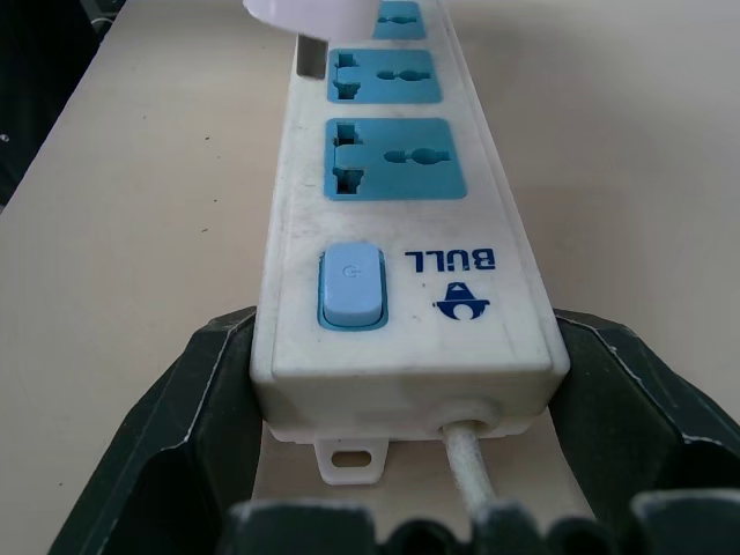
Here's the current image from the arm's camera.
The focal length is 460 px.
Q1. Depth order question: does the spot at pixel x=433, y=327 come after the spot at pixel x=341, y=54 going away from the camera?
1. Yes 2. No
A1. 2.

Q2. Tell me the distance from the viewpoint to the spot at pixel x=459, y=445.
1. 7.9 cm 2. 4.2 cm 3. 27.7 cm 4. 14.8 cm
A2. 1.

Q3. Please report the distance between the lens and the spot at pixel x=243, y=316.
1. 8.6 cm 2. 5.6 cm
A3. 1.

